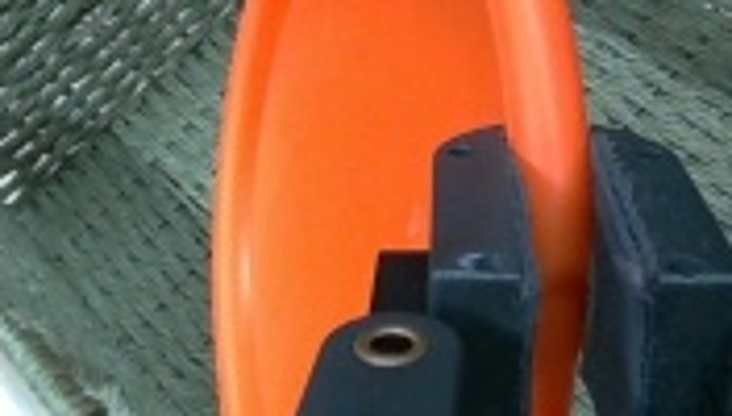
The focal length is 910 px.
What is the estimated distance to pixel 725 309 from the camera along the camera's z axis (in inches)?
2.84

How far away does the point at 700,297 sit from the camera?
7.2cm

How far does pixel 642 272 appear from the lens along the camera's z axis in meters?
0.07

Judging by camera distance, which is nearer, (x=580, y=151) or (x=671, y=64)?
(x=580, y=151)

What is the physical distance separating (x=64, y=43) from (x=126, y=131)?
0.177 feet

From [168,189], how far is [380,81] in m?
0.22

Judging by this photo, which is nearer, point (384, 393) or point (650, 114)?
point (384, 393)

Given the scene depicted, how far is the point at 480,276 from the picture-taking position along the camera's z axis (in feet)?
0.25

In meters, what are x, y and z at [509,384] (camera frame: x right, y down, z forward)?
(0.012, 0.015, 0.077)

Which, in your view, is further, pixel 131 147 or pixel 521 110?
pixel 131 147

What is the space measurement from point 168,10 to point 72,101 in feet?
0.18

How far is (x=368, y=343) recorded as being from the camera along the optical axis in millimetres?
72

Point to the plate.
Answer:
(347, 135)

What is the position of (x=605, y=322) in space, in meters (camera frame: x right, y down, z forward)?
(0.023, 0.011, 0.084)

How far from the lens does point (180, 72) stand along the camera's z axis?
1.385ft

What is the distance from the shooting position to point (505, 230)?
0.08 metres

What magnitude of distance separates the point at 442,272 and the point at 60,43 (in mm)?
334

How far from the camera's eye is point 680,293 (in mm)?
72
